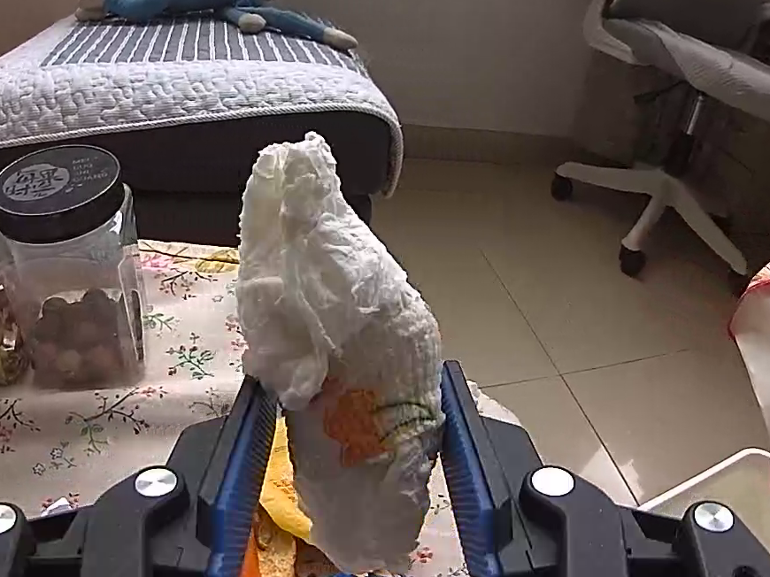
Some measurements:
If the camera panned right, would the dark-lidded jar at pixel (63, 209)'s distance from the centre of the view grow?
yes
On a mirror-reversed display of this view, which side of the dark-lidded jar would the white tissue wad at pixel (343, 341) show up on, left or right?
left
A scan reads the image's pixels row by row starting from the bottom. Which does it reach first, the dark-lidded jar or the white tissue wad?
the white tissue wad
If objects were handed over in order from the top of the image to the bottom, which of the white tissue wad or the dark-lidded jar would be handed over last?
the white tissue wad
